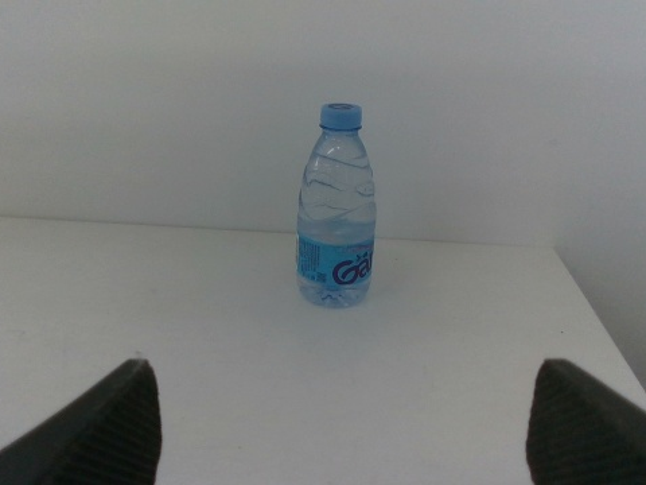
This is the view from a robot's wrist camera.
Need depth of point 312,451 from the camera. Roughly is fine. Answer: Measured from the camera, point 312,451 is 36 cm away.
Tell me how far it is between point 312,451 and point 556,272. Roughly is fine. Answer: As the crow flies, point 312,451 to point 556,272 is 35 cm.
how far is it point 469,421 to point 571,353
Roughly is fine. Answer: A straight line from point 469,421 to point 571,353 would be 13 cm long.
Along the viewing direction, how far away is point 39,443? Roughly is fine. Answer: Relative to the camera, point 39,443 sits at a depth of 8 cm.
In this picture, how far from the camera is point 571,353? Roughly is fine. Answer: In camera coordinates, point 571,353 has a depth of 47 cm.
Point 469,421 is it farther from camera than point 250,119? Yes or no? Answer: No.
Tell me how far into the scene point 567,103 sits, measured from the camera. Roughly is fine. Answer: The z-distance from the camera to point 567,103 is 59 cm.
